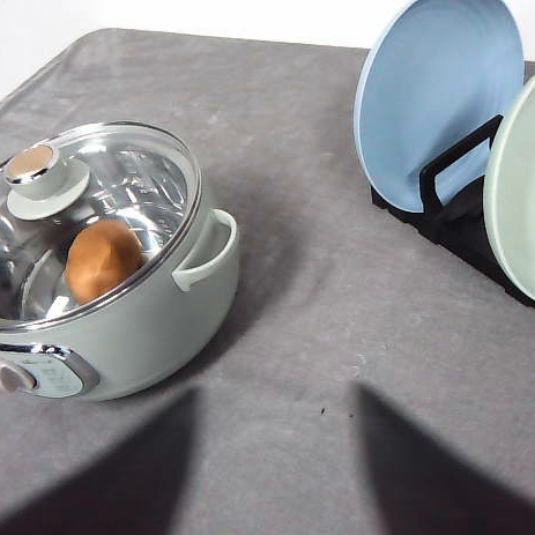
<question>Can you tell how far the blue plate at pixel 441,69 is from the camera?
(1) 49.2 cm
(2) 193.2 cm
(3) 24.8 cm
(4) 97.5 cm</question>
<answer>(1)</answer>
